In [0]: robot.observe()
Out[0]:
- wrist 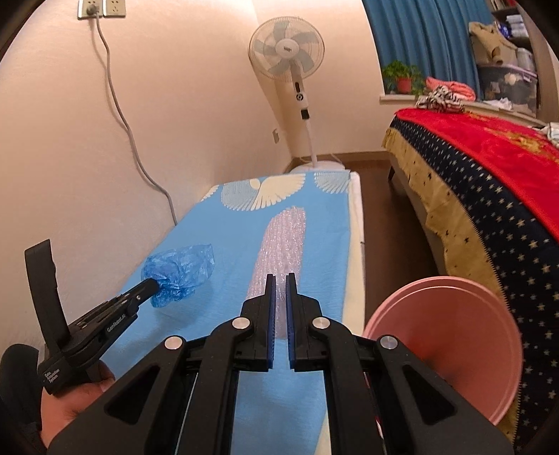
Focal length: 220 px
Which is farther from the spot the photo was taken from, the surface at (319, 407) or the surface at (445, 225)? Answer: the surface at (445, 225)
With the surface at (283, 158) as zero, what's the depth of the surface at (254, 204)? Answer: -36.1 inches
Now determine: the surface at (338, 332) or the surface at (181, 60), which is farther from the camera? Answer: the surface at (181, 60)
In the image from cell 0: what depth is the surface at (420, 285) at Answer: 10.1 inches
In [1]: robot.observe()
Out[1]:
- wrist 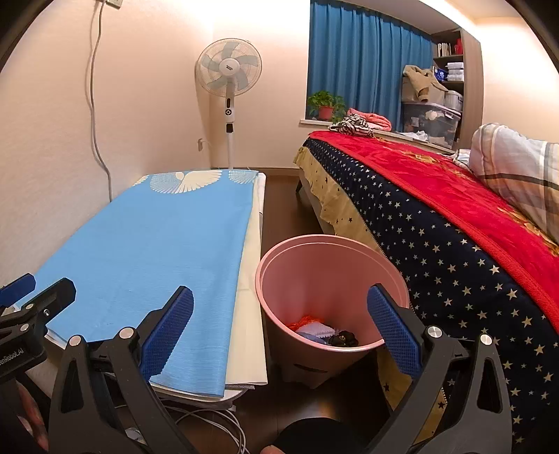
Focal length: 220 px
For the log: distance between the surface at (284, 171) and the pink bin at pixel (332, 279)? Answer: 58.5 inches
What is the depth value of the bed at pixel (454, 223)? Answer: 8.7 inches
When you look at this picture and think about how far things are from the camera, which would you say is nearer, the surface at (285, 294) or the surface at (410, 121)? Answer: the surface at (285, 294)
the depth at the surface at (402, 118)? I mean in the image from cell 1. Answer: 80.7 inches
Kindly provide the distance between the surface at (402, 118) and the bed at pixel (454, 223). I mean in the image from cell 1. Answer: 102.0 inches
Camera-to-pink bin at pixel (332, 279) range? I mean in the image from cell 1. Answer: 17.3 inches
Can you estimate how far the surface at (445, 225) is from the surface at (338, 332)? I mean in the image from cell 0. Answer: 20.3 inches
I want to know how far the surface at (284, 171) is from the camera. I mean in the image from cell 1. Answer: 70.7 inches
